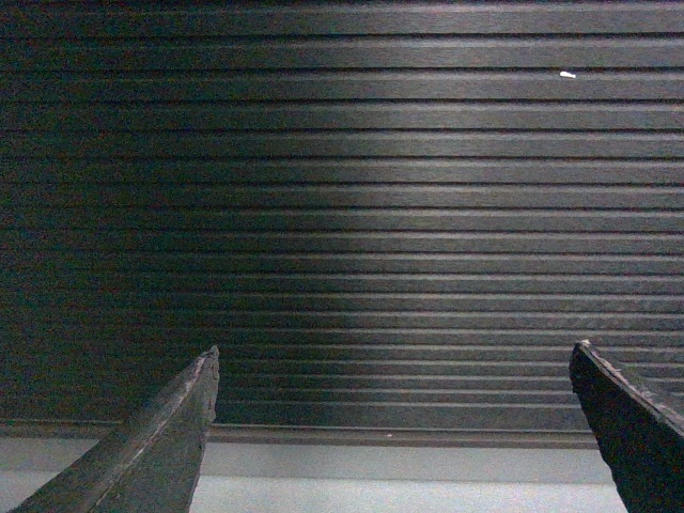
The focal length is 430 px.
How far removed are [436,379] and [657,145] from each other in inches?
11.94

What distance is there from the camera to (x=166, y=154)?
1.173ft

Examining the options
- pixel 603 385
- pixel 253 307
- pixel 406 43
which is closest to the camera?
pixel 603 385

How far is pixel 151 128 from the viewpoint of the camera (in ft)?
1.145

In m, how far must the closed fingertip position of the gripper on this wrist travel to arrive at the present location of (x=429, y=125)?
0.283

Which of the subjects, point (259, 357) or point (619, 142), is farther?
point (259, 357)

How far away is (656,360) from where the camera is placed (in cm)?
45.7

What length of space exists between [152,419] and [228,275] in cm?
34.9

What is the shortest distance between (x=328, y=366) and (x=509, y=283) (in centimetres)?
20.9

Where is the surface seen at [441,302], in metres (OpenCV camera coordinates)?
(0.091, 0.038, 0.431)

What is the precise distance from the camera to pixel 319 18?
312mm

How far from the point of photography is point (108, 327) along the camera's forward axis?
0.445 metres

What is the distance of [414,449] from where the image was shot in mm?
537

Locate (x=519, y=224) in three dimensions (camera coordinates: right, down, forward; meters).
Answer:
(0.151, -0.036, 0.384)

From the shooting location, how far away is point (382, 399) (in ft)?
1.620

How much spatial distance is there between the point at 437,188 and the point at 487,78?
0.307 feet

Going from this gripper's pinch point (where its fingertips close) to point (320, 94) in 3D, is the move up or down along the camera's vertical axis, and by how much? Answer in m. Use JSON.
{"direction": "up", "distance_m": 0.157}

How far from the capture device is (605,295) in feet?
1.381

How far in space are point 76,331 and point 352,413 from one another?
1.031 feet

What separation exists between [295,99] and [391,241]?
5.78 inches

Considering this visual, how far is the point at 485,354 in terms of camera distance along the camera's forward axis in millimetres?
463

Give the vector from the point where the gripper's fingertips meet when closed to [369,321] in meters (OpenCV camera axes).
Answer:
(0.009, 0.035, 0.342)

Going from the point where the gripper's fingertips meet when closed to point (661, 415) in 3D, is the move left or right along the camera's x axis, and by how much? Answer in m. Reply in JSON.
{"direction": "right", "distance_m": 0.045}

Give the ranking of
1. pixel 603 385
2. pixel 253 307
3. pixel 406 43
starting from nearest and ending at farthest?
pixel 603 385, pixel 406 43, pixel 253 307

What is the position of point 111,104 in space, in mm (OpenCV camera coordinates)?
(-193, -129, 341)

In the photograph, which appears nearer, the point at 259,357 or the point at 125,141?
the point at 125,141
